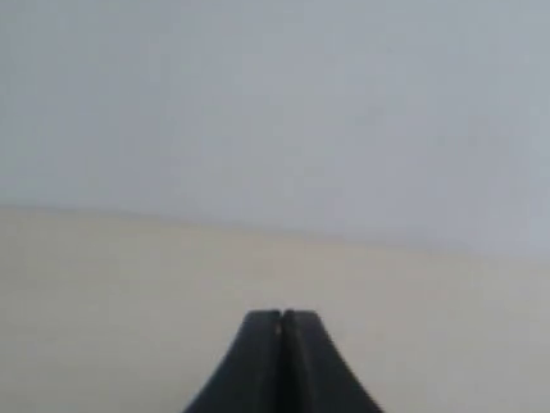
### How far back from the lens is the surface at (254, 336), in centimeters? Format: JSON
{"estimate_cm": 10.3}

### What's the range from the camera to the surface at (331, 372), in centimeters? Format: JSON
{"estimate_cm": 9.2}

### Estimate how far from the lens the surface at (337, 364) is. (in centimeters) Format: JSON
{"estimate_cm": 9.5}

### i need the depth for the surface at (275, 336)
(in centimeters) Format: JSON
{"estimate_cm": 10.3}

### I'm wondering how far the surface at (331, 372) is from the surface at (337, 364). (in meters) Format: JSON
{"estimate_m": 0.003}

